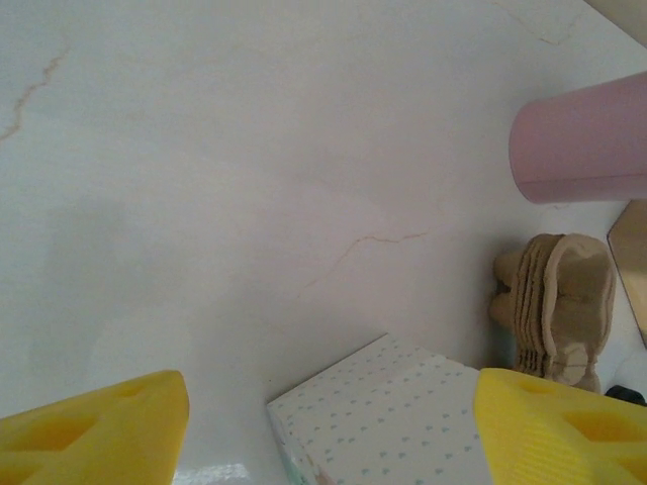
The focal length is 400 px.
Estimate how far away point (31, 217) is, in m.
0.197
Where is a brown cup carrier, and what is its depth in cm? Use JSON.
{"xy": [553, 300], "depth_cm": 31.1}
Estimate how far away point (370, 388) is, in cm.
24.4
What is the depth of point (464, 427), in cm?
18.8
